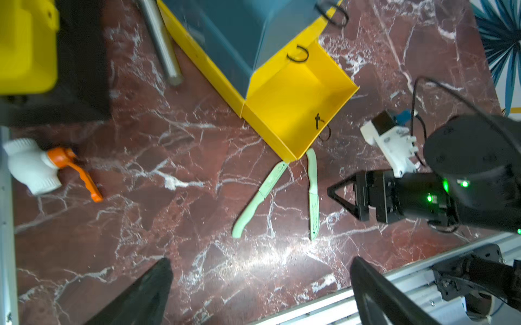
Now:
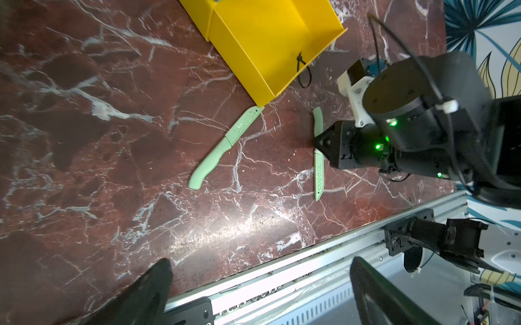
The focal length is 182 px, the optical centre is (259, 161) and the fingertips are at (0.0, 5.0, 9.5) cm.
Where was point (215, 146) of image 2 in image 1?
[251, 199]
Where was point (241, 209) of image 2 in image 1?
[276, 253]
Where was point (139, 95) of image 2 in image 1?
[194, 167]
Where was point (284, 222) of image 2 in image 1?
[317, 264]
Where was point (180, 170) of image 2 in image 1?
[224, 222]
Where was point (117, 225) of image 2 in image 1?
[182, 269]
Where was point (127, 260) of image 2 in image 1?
[189, 298]
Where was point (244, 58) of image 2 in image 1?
[269, 132]
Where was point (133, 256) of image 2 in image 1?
[193, 295]
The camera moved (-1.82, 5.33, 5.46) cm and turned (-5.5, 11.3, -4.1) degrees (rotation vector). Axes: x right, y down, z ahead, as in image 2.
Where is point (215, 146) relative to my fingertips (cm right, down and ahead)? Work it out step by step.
Match in image 1: (251, 199)
Lens distortion: small, but non-square pixels can throw off triangulation
Depth: about 28.6 cm
Right of the camera = (x - centre x) * depth / focal length = (215 - 259) * 28.6 / 182 = -6.9 cm
Down from the camera = (y - centre y) * depth / focal length = (146 - 161) * 28.6 / 182 = -2.4 cm
Offset = (right, down, depth) - fingertips = (-6.9, -2.4, 28.6) - (0.0, 5.0, 9.5) = (-6.9, -7.4, 19.1) cm
Between the fingers? no
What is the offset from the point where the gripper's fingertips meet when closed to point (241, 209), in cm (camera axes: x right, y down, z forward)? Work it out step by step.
Match in image 1: (276, 253)
Lens distortion: small, but non-square pixels can throw off triangulation
Depth: about 30.1 cm
Right of the camera: about -3.1 cm
Down from the camera: about 7.4 cm
Offset = (right, down, depth) - fingertips = (-3.1, 7.4, 30.1) - (0.0, 5.0, 9.5) = (-3.1, 2.4, 20.6) cm
Between the fingers? no
